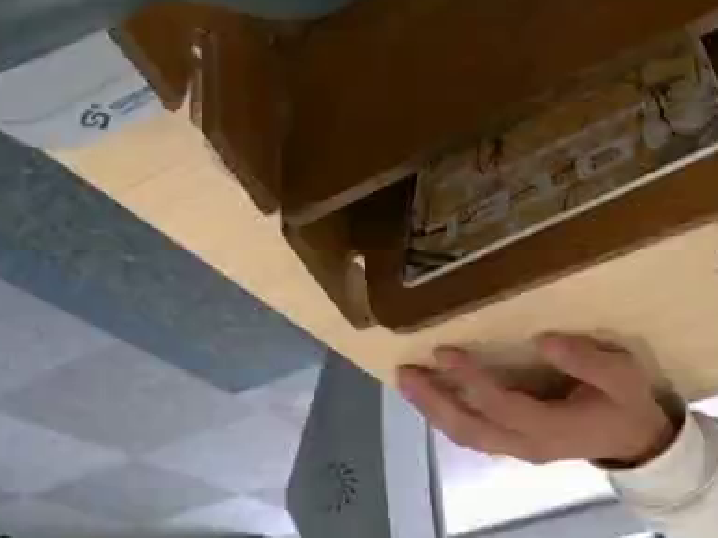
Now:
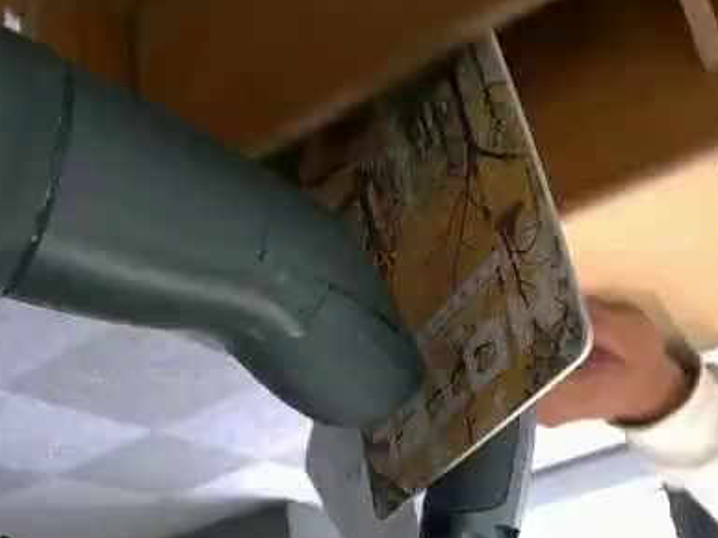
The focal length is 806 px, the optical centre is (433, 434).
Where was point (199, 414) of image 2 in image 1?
[180, 443]
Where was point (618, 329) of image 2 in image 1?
[609, 368]
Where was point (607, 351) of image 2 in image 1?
[597, 389]
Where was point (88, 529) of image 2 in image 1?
out of view
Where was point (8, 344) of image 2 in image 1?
out of view
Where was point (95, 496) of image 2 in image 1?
[67, 519]
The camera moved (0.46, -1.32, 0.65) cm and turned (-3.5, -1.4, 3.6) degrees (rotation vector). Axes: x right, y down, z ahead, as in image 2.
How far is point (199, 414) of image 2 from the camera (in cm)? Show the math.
In image 1: (180, 443)
Lens distortion: small
With the camera's turn undone = (180, 443) rotated by (3.5, 1.4, -3.6) degrees = (201, 409)
Shift in y = 409 − 414 = -5 px, too small to triangulate
Depth by eye ≈ 253.2 cm
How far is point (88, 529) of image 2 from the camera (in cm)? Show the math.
In image 1: out of view, so can't triangulate
Depth by eye ≈ 359.7 cm
